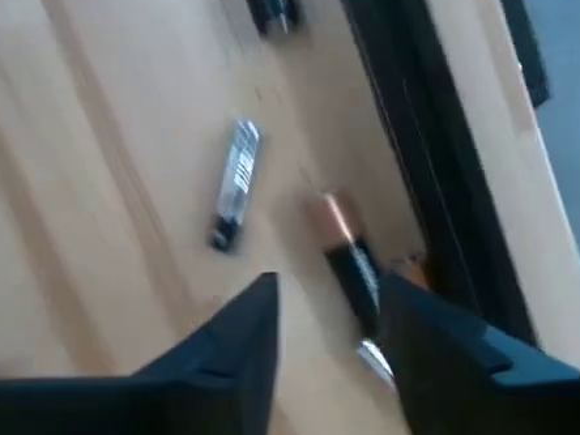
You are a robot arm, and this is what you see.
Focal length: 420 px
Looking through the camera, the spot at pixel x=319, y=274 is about 145 mm away.
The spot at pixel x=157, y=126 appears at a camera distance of 146 mm.
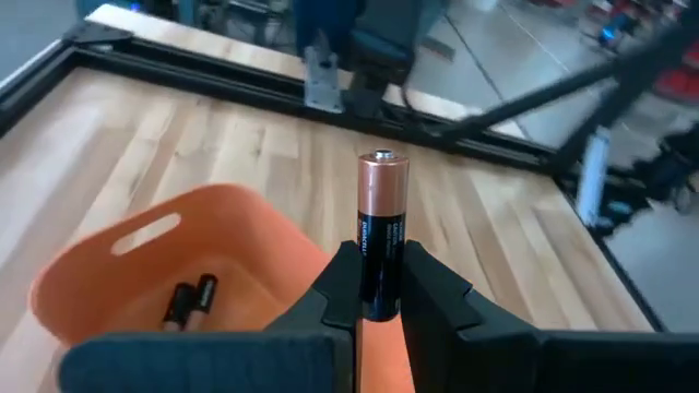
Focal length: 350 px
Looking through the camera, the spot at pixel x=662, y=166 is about 663 mm away.
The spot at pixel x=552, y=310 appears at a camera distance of 395 mm.
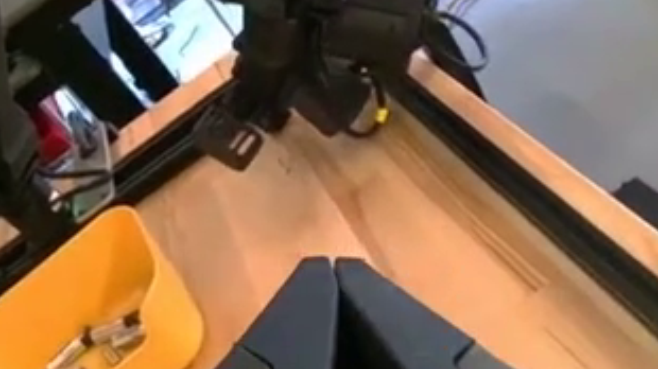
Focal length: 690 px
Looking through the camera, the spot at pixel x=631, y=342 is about 364 mm away.
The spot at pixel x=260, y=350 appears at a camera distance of 73 mm.
